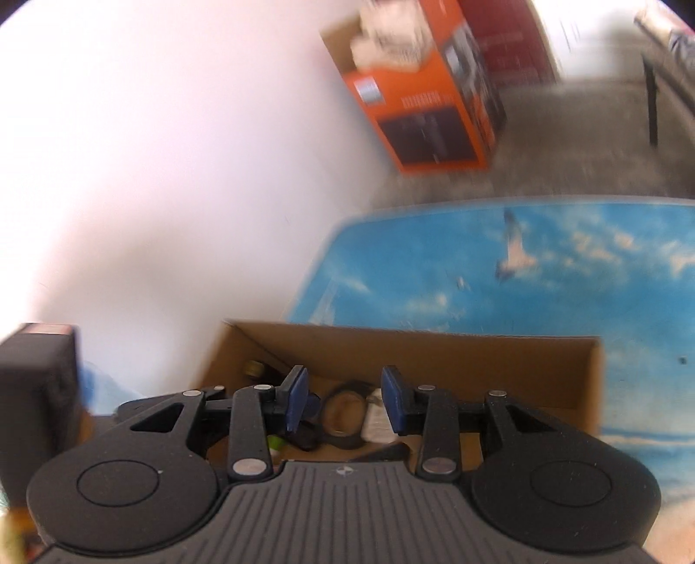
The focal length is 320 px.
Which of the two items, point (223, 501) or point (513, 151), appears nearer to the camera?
point (223, 501)

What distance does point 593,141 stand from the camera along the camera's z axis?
0.85 meters

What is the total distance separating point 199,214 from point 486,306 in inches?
30.46

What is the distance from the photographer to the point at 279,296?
1027mm

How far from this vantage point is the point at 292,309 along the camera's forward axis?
440mm

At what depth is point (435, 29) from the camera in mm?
729

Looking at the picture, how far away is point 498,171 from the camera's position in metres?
1.05

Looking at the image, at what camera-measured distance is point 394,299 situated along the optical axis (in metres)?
0.36

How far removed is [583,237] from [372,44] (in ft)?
3.40

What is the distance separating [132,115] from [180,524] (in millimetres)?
923

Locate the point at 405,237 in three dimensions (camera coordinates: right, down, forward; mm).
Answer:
(79, -75, 407)

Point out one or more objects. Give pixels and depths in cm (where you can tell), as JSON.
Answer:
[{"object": "blue seagull table", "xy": [564, 282], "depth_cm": 24.9}, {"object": "black ring", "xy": [343, 419]}]

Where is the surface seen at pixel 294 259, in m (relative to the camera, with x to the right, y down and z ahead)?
(-0.165, -0.122, 1.060)

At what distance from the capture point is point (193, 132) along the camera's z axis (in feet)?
2.46

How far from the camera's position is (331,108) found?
43.80 inches

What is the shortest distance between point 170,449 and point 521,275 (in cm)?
31.1

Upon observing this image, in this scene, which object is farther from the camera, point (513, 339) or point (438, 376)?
point (438, 376)

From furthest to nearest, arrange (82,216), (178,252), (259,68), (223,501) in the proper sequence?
(259,68)
(178,252)
(82,216)
(223,501)
